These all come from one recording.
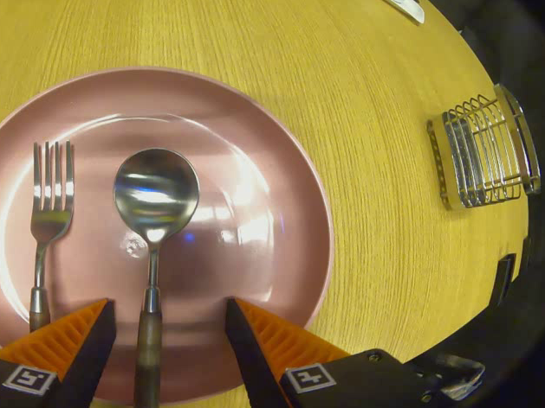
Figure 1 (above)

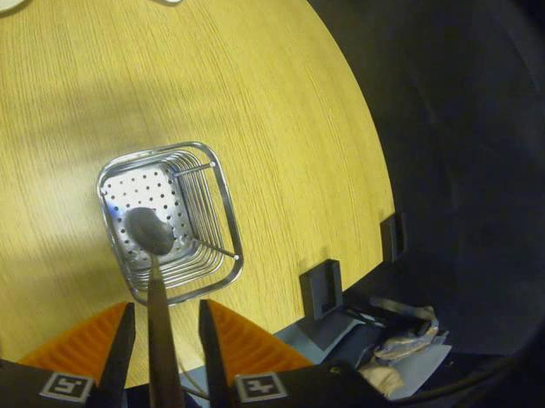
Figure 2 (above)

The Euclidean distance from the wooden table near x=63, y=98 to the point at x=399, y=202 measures 53.2 cm.
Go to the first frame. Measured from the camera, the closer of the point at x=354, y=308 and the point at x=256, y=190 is the point at x=256, y=190.
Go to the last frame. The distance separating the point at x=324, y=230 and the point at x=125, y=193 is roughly 26.0 cm.
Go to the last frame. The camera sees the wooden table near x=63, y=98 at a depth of 19.8 cm.
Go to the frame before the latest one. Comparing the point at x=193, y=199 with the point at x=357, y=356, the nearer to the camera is the point at x=357, y=356.
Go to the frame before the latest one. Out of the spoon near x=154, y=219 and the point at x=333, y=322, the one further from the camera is the point at x=333, y=322.
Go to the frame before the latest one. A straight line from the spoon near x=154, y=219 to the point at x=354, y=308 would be 16.0 cm long.
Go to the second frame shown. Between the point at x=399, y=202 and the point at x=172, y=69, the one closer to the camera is the point at x=172, y=69.
